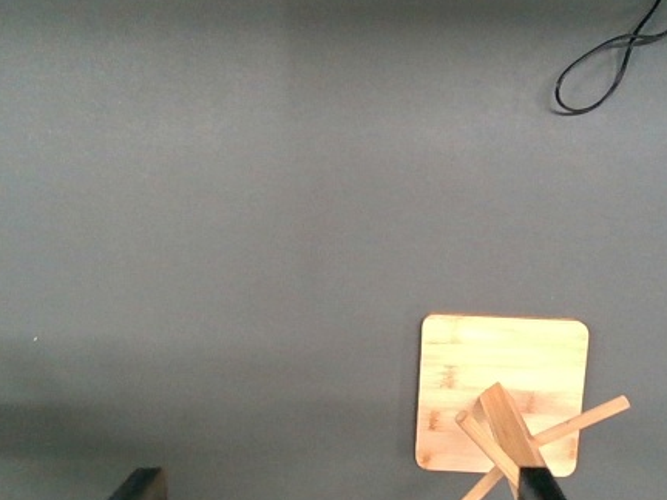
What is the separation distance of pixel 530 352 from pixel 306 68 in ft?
1.125

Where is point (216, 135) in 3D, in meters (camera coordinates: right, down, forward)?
(-0.110, -0.110, 0.585)

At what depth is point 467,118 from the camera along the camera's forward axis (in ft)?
1.824

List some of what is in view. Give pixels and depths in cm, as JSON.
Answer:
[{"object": "rack", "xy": [504, 391], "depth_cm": 54.7}]

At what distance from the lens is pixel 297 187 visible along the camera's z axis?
58.1 cm

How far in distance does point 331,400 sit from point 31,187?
36.6 centimetres

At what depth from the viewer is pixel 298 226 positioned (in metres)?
0.584

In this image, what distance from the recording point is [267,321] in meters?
0.598

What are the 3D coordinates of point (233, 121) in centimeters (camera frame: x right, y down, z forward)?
(-9.4, -12.2, 58.1)

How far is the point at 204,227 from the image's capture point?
1.954ft

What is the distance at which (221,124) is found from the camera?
583 millimetres

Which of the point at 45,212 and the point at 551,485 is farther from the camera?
the point at 45,212

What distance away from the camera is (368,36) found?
55.9 centimetres

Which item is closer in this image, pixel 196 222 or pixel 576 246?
pixel 576 246

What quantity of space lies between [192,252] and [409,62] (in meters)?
0.277

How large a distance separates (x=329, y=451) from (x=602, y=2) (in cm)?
50.2

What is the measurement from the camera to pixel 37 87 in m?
0.600

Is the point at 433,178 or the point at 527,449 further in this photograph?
the point at 433,178
